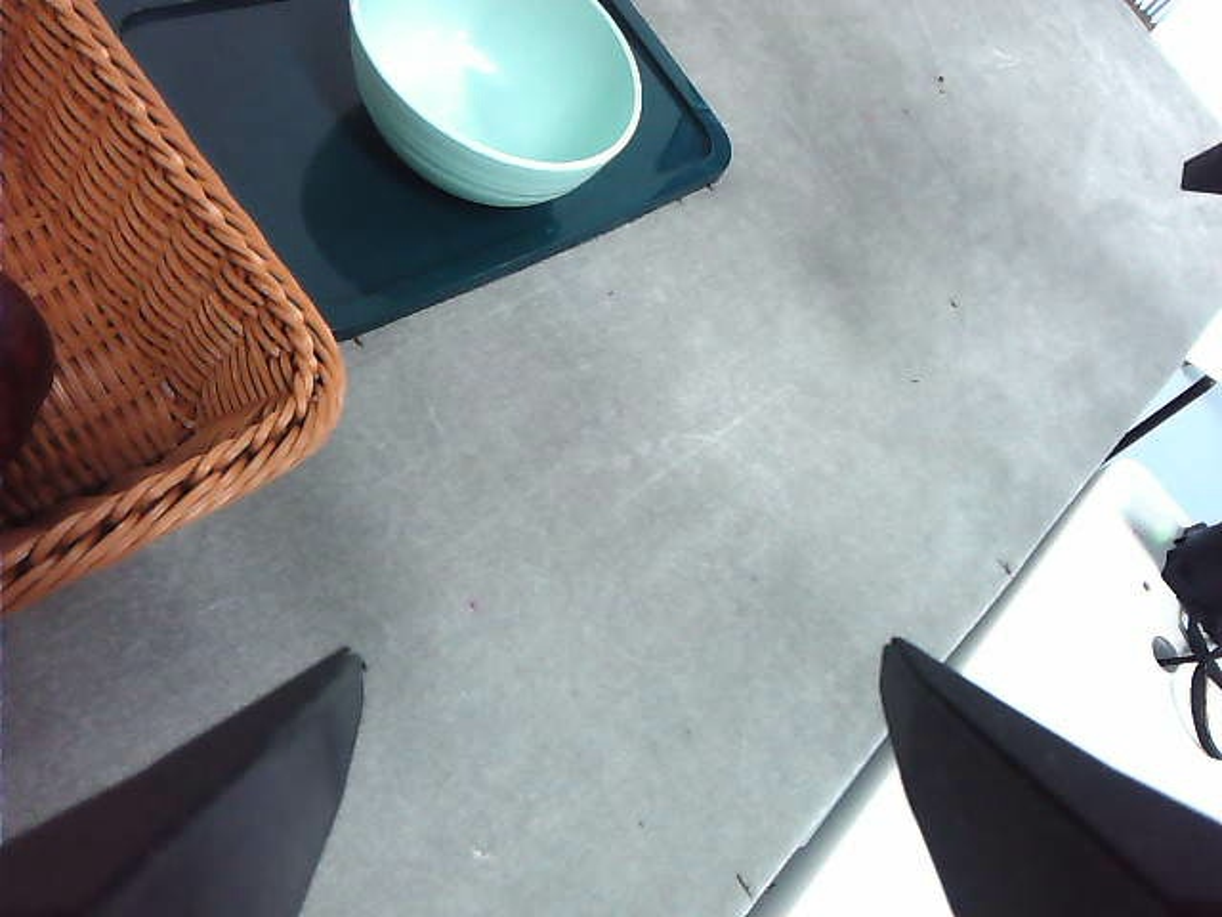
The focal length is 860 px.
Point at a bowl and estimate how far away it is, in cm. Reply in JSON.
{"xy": [506, 100], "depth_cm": 40.6}
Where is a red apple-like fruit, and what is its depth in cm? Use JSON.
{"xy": [27, 354], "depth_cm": 22.3}
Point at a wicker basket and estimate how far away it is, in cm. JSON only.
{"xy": [201, 371], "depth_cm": 27.7}
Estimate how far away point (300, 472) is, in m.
0.30
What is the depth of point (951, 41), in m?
0.63
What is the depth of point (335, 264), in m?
0.34
